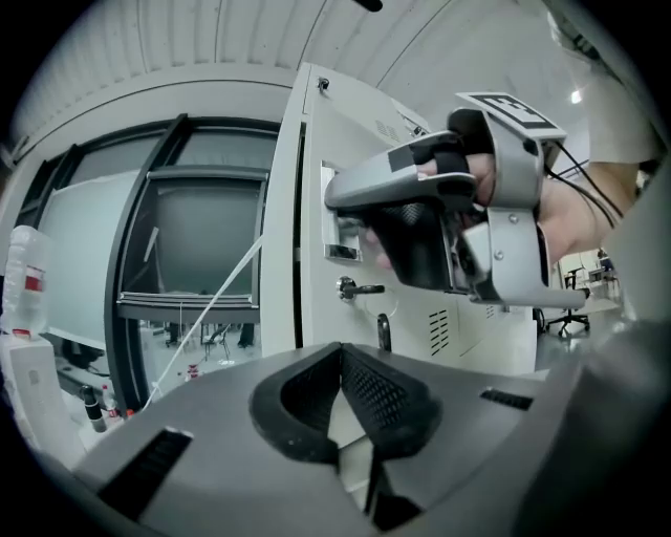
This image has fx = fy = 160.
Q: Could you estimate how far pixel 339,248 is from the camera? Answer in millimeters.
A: The camera is 143 millimeters from pixel 339,248.
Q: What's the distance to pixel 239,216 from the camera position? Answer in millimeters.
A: That's 881 millimeters.
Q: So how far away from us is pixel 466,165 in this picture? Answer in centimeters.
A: Maybe 7.7 centimeters.
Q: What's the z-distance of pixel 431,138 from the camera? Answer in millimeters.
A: I'd estimate 79 millimeters.
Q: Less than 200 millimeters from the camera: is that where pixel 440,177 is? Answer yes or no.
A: yes
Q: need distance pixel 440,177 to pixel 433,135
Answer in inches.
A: It comes to 1.2 inches.
